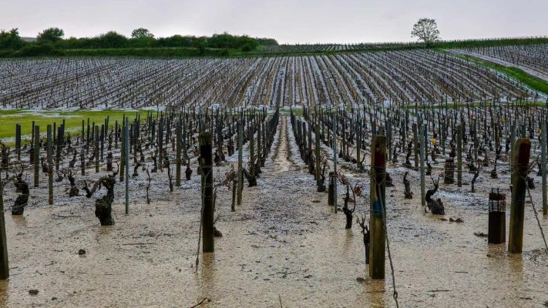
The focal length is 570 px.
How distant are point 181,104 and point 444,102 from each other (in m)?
18.0

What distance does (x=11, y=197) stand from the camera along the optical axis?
12.0m

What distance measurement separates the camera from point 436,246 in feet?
25.5

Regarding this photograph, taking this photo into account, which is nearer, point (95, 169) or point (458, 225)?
point (458, 225)

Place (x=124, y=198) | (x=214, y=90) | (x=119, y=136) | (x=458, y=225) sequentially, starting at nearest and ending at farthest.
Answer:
(x=458, y=225) < (x=124, y=198) < (x=119, y=136) < (x=214, y=90)

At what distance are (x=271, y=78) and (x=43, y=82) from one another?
20826 mm

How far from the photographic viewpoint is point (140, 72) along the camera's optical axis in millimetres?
56802

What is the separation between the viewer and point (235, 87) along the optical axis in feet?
153

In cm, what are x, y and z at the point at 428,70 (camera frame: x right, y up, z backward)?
(1353, 734, -4955)

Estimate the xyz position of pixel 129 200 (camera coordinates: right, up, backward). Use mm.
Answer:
(-2858, -920, -11179)

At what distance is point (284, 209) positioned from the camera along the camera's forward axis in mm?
10545

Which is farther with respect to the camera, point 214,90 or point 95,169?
point 214,90

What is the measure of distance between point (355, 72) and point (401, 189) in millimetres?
40410

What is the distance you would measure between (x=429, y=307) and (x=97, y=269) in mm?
3920

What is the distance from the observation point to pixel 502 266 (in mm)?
6770

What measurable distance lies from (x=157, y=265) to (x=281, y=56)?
64.1 meters

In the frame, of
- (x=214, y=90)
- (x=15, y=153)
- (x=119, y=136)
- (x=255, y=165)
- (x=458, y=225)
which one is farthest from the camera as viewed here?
(x=214, y=90)

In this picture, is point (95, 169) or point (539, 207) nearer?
point (539, 207)

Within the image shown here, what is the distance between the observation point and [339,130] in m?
25.6

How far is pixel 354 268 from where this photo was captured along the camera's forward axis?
6.81 metres

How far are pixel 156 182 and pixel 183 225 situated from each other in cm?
476

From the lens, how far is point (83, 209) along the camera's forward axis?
10591 millimetres

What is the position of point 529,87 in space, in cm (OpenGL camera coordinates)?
(1847, 481, -4067)
